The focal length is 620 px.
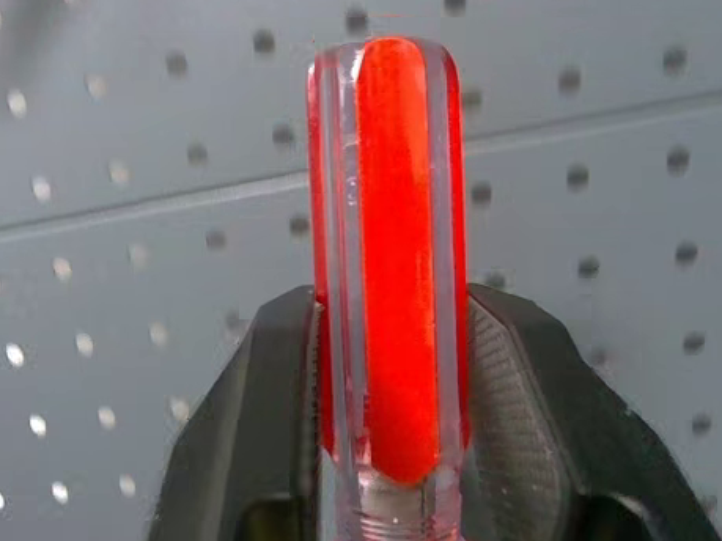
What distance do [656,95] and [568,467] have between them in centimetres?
12.2

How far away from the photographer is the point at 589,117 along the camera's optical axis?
156 millimetres

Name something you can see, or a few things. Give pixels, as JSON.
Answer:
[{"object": "small red clear-handled screwdriver", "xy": [389, 323]}]

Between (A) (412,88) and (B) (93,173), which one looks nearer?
(A) (412,88)

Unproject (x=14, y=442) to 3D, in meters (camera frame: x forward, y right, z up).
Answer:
(0.193, -0.109, -0.054)

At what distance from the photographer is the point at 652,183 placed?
15.9 cm

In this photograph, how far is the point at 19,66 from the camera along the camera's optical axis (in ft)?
0.536

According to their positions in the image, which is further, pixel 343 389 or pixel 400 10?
pixel 400 10

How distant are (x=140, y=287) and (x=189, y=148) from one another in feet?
0.140

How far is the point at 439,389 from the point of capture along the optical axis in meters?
0.092

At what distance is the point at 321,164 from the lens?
0.095m

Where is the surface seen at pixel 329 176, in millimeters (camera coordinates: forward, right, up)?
(93, -5, 14)

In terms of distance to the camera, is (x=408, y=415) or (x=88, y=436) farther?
(x=88, y=436)

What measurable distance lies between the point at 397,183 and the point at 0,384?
6.32 inches

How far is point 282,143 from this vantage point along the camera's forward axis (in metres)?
0.164

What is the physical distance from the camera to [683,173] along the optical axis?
15.8 cm

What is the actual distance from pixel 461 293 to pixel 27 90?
0.139 metres

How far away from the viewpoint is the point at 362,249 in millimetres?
91
